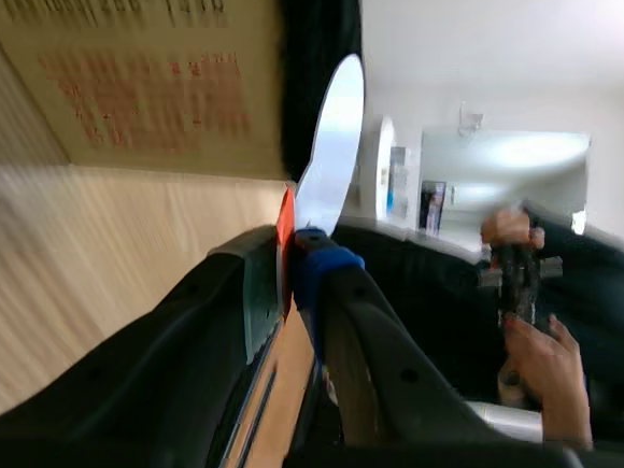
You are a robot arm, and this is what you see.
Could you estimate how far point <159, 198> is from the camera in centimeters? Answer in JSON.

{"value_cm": 24.2}

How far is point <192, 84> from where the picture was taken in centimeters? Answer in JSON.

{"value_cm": 13.1}

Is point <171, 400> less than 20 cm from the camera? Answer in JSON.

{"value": true}

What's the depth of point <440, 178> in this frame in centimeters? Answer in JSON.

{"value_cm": 302.8}

